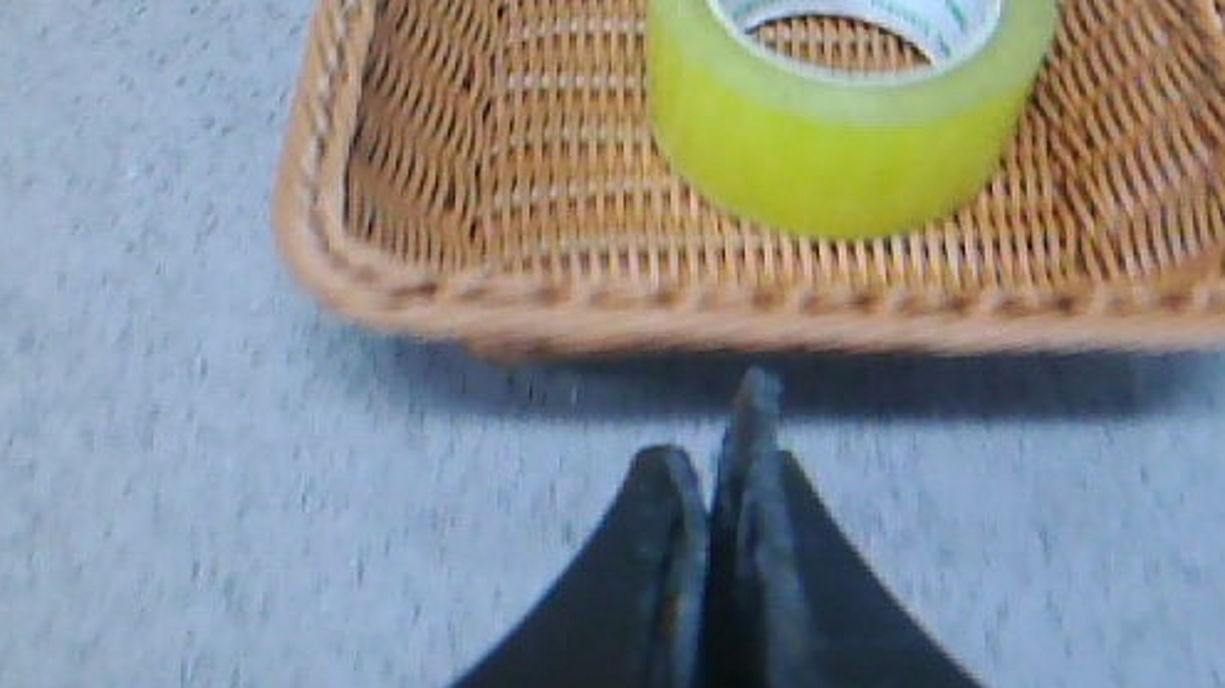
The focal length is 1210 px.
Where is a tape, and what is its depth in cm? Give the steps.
Location: (800, 147)
Endpoints: (649, 45), (1048, 45)
Apparent span = 1048 - 649 = 399 px
Real span: about 10.3 cm
Distance = focal length * real span / apparent span = 1210 * 10.3 / 399 = 31.2 cm
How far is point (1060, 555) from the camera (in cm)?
29.7
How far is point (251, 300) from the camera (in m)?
0.328
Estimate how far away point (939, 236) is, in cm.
34.2
